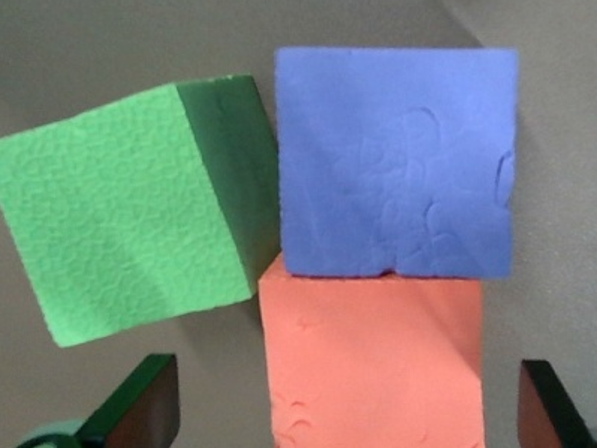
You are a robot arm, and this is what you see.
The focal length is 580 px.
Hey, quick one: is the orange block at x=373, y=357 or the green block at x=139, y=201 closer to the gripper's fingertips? the orange block
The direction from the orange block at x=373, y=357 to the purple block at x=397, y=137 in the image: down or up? up
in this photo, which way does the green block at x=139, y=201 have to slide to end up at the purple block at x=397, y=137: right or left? right
